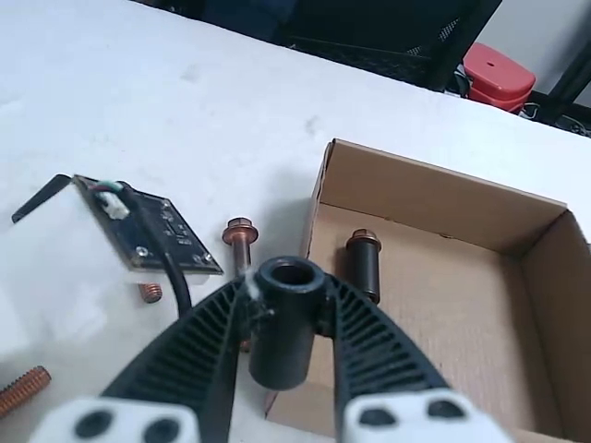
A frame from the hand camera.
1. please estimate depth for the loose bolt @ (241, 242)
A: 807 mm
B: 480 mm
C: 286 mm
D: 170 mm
C
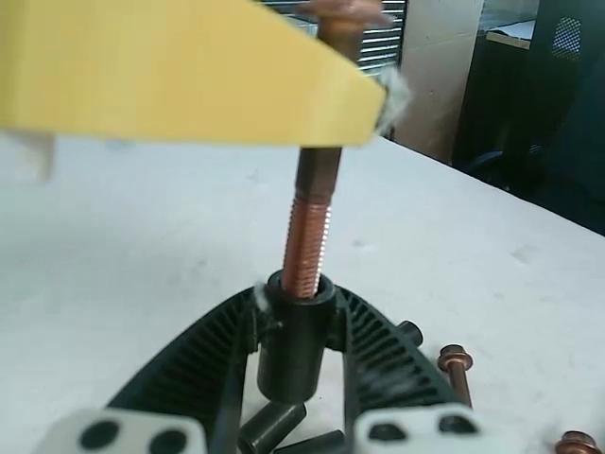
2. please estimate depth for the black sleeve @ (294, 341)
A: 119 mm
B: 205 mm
A
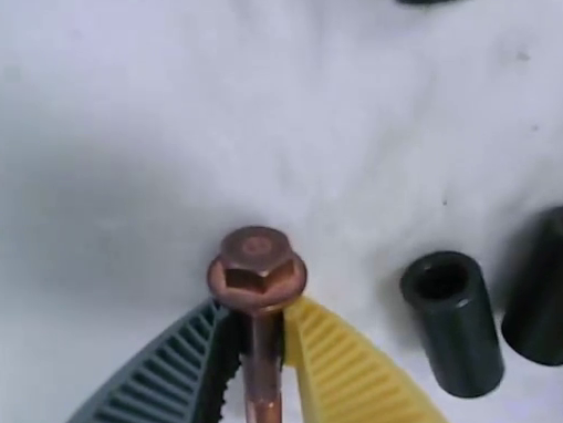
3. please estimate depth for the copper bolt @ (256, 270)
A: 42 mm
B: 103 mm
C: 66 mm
B
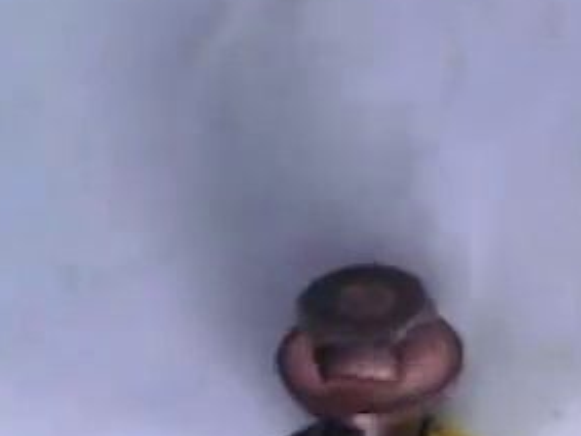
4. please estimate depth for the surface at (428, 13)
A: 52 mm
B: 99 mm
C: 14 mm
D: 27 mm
B
